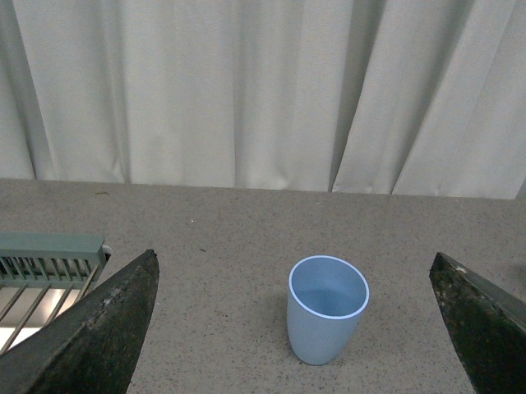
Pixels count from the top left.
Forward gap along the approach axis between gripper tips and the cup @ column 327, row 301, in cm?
19.1
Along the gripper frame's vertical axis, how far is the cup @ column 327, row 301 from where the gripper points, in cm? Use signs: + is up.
-21.8
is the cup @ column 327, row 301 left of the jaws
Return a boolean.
false
